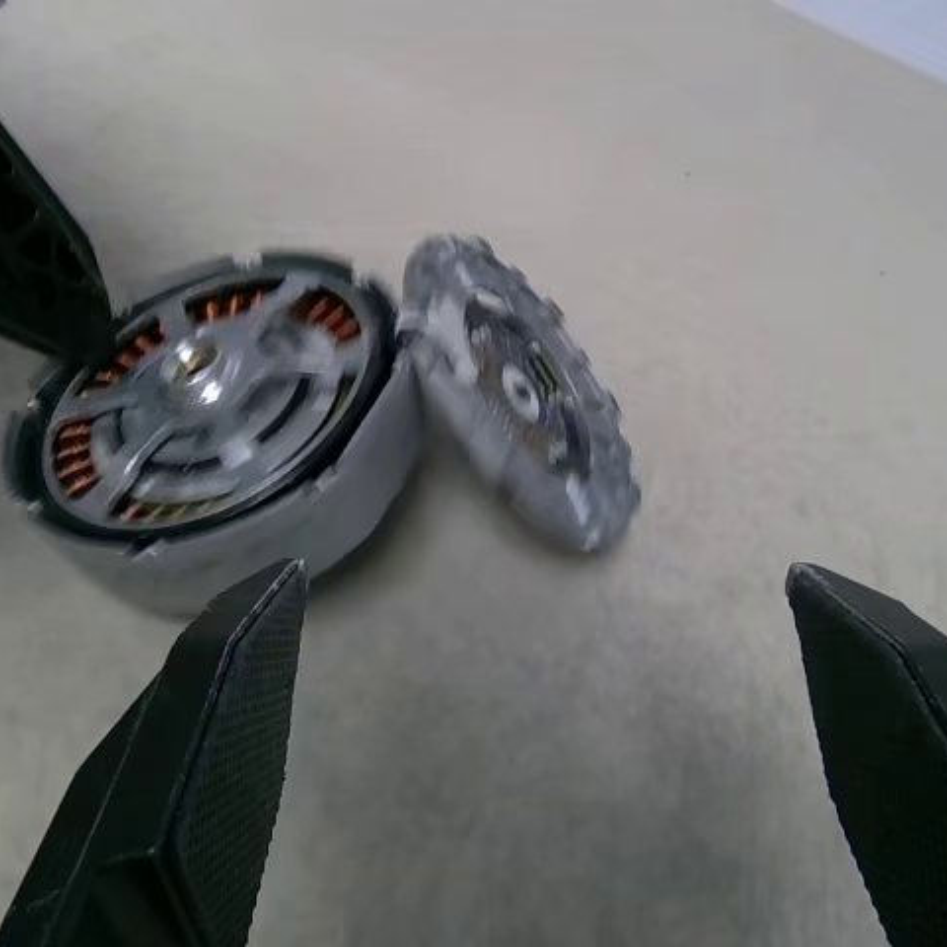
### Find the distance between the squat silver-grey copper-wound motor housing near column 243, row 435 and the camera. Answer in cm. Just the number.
15.6

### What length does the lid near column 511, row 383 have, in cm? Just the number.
7.8

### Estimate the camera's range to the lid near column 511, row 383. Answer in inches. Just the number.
6.6

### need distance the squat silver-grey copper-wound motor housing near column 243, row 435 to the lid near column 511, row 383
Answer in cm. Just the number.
5.7

